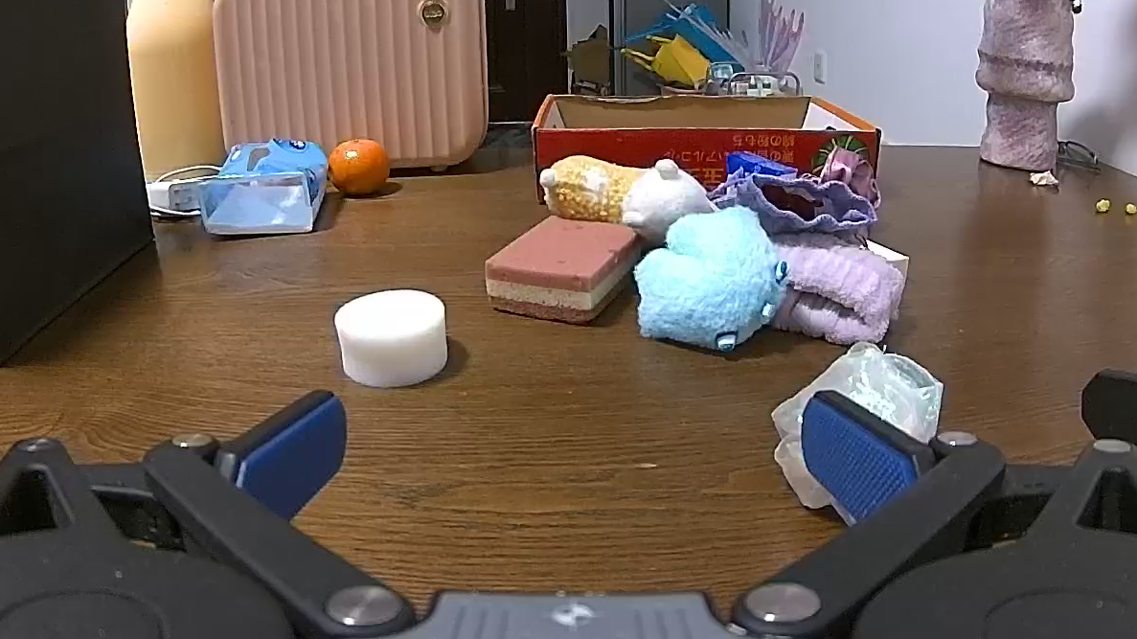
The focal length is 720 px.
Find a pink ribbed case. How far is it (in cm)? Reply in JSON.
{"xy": [331, 50], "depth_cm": 73.1}
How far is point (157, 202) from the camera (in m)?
0.638
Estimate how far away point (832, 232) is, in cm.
42.3
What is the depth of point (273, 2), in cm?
70.8
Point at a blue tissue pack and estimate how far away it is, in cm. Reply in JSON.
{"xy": [268, 189], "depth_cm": 58.4}
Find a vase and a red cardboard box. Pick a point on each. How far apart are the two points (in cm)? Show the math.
Vase: at (1029, 15), depth ≈ 72.8 cm
Red cardboard box: at (693, 132), depth ≈ 64.3 cm
Gap across the image ≈ 48.1 cm
Depth gap = 72.8 − 64.3 = 8.5 cm
Straight-line distance = √(gap across the image² + depth gap²) = √(48.1² + 8.5²) = 48.8 cm
